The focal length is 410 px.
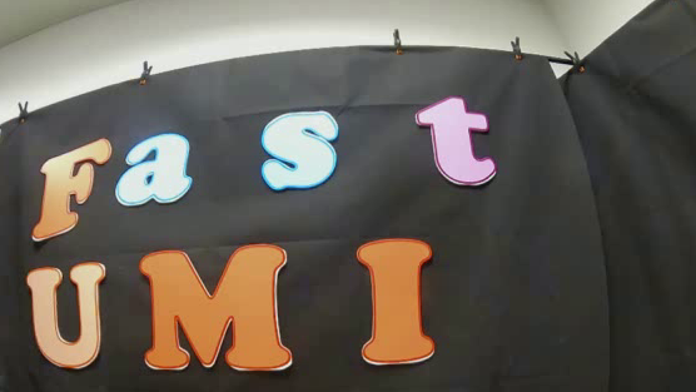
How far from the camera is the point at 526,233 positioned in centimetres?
85.8

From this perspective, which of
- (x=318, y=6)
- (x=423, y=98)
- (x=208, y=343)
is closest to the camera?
(x=208, y=343)

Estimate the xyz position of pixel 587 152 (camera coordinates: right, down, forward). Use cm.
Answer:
(65.2, -18.0, 96.8)

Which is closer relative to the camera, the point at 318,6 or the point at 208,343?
the point at 208,343

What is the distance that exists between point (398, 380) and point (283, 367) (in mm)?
246

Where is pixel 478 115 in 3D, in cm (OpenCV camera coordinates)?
(33.3, -25.2, 99.5)

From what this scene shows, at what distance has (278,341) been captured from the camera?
2.514ft

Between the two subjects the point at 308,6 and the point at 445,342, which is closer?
the point at 445,342

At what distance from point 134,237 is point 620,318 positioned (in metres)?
1.178

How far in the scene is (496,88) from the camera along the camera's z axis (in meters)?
1.049

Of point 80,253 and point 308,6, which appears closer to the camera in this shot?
point 80,253

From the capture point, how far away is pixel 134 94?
1054 millimetres

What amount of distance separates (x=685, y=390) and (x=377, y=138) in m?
0.940

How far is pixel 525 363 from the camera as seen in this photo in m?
0.735

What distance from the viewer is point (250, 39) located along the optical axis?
48.74 inches

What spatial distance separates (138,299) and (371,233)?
563mm

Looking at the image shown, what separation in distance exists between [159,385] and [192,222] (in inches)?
17.01

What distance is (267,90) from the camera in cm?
104.3

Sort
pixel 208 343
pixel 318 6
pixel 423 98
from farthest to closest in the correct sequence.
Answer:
pixel 318 6
pixel 423 98
pixel 208 343

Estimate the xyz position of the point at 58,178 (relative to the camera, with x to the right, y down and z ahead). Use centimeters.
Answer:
(-81.5, -12.0, 92.9)

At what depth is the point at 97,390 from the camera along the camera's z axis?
717 millimetres

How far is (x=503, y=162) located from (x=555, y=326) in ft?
1.506

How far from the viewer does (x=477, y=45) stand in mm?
1216
